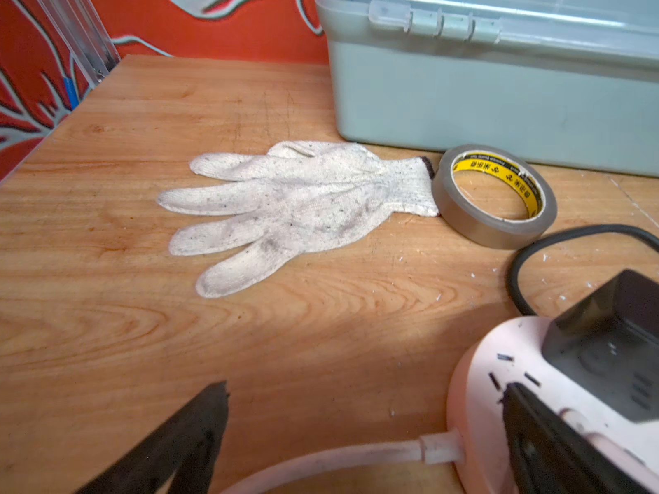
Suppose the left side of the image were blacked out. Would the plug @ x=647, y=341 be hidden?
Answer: no
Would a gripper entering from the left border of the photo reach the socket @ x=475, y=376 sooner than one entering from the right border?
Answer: no
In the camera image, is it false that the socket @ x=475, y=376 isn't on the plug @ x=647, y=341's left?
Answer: yes
